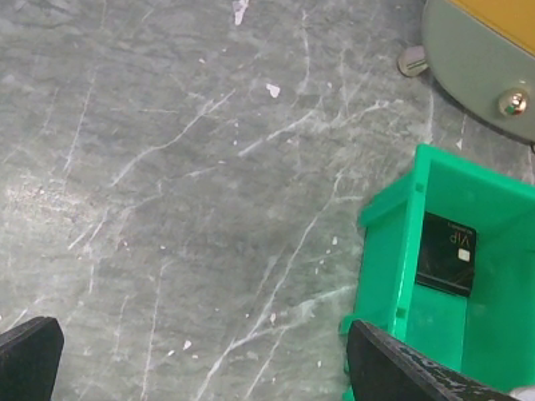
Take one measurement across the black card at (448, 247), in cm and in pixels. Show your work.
Actual size: about 5.9 cm
Edges: (442, 290), (452, 222)
Size in pixels = sqrt((452 - 442)^2 + (290 - 222)^2) = 69 px
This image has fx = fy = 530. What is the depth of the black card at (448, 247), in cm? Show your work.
Distance = focal length * actual size / size in pixels = 530 * 5.9 / 69 = 45.3 cm
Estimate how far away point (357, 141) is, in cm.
44.6
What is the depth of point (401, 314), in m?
0.329
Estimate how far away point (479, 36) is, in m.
0.392
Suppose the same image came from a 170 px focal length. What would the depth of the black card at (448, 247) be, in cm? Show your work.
Distance = focal length * actual size / size in pixels = 170 * 5.9 / 69 = 14.5 cm
